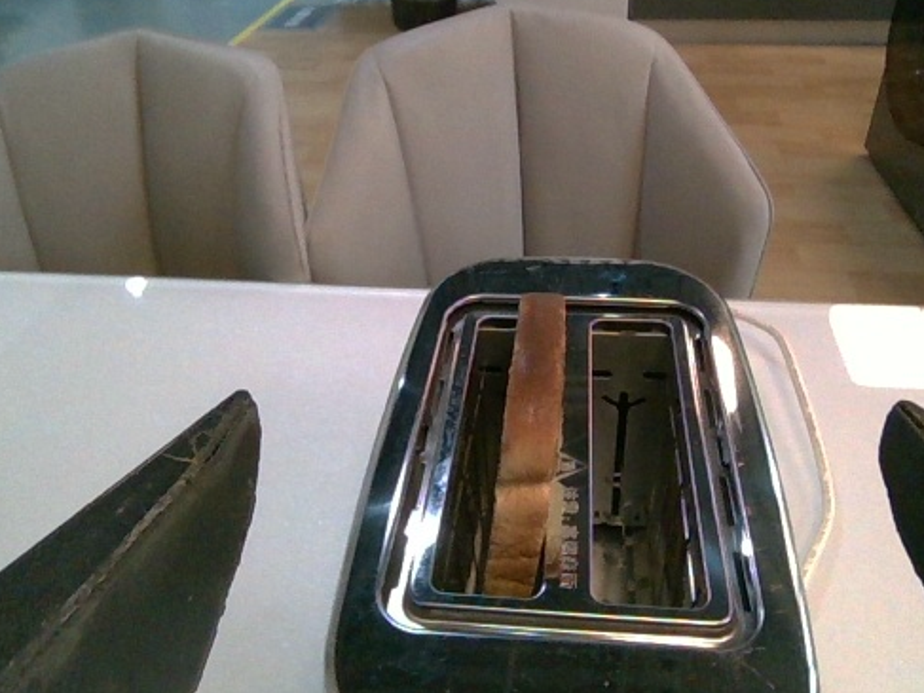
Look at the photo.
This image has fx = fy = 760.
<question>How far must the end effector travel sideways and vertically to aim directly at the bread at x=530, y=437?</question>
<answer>Along its own axes, the gripper should go toward the bread at x=530, y=437 by 0.000 m to the left and 0.111 m down.</answer>
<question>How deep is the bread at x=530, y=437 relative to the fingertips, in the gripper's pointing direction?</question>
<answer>The gripper's remaining advance to be level with the bread at x=530, y=437 is 0.114 m.</answer>
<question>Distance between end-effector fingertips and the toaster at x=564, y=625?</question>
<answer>The toaster at x=564, y=625 sits 0.157 m from the gripper's fingertips.</answer>
